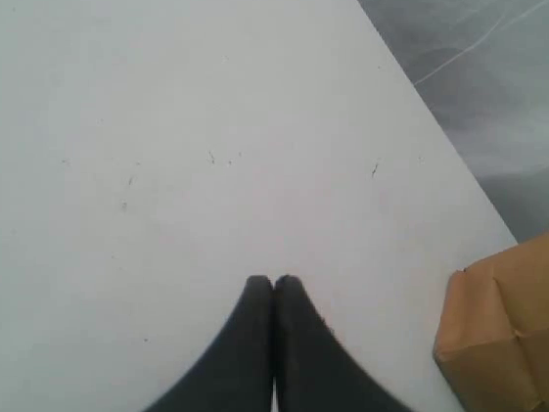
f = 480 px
**Question:** Tell me the distance from the camera to the surface at (123, 263). Use centimetres. No need to be exact.
**Answer:** 23

**Question:** Where along the depth axis is the surface at (187, 391), counting from the camera? Use centimetres. No need to be exact.
**Answer:** 7

**Question:** Which is closer to the camera if you compare the surface at (541, 243) and the surface at (522, 17)?
**Answer:** surface at (541, 243)

**Question:** What is the distance between the surface at (522, 17) and the surface at (440, 94), measured point to point? Use centimetres. No need to be exact.
**Answer:** 15

